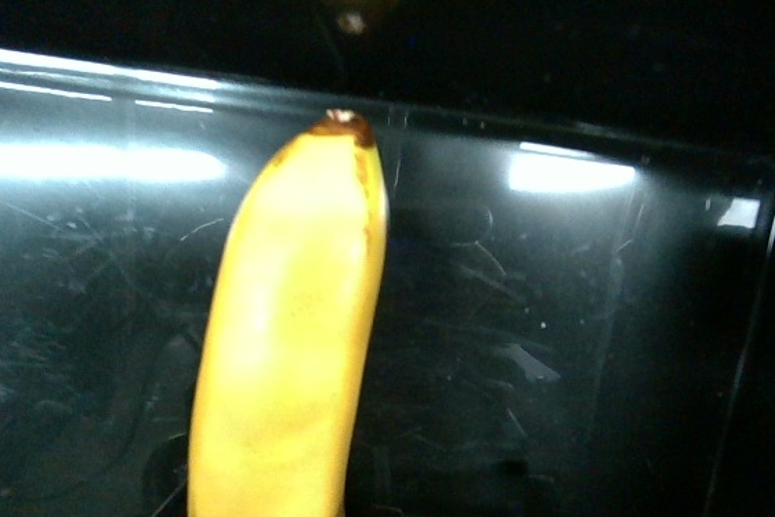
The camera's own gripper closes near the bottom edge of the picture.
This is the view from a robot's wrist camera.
Operator: Aligning with the banana at pixel (304, 256). Lateral correction? Vertical correction?
A. left by 0.010 m; up by 0.077 m B. left by 0.010 m; down by 0.077 m
Robot: A. left by 0.010 m; up by 0.077 m
Operator: what depth is the banana at pixel (304, 256) at
A. 0.379 m B. 0.057 m C. 0.107 m D. 0.202 m
Robot: C. 0.107 m
